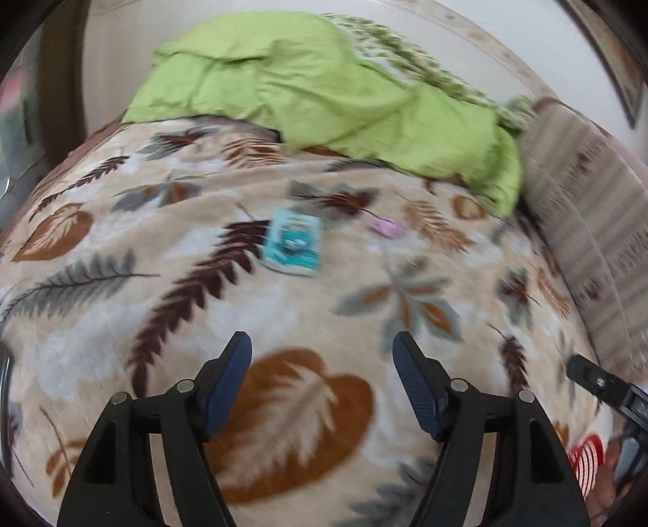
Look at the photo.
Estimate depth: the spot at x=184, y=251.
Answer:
Around 22.9 centimetres.
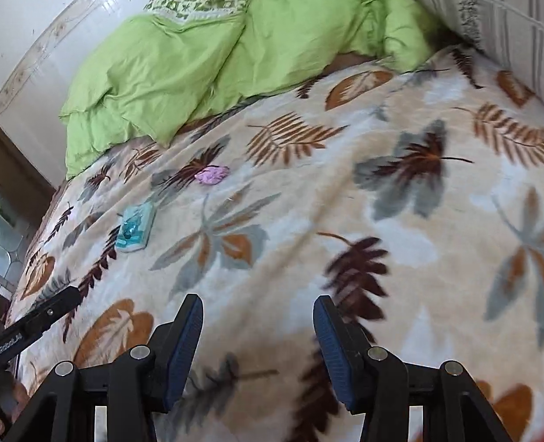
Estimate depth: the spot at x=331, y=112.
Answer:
Around 40.5 centimetres.
